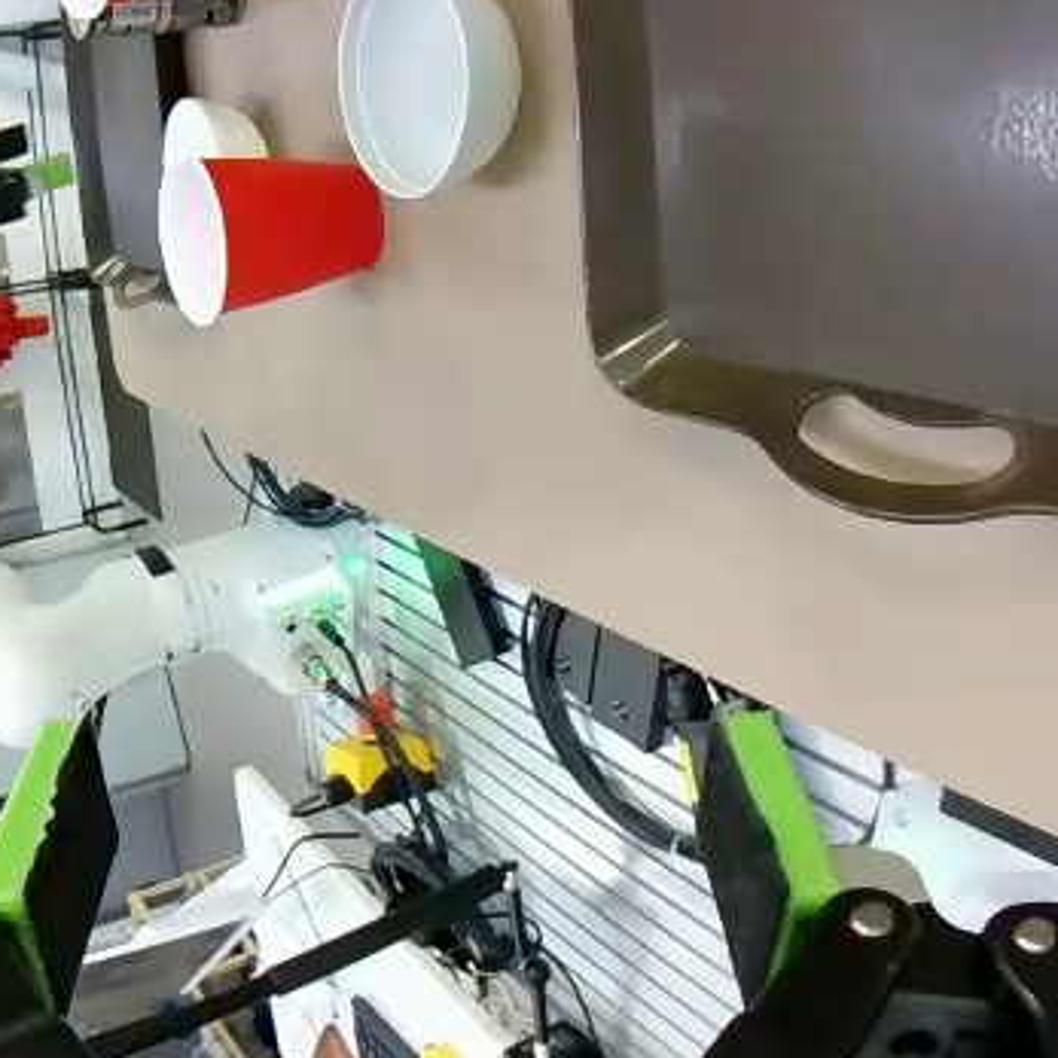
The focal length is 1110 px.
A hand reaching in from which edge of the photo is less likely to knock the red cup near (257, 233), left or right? Right.
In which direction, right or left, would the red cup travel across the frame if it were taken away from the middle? Left.
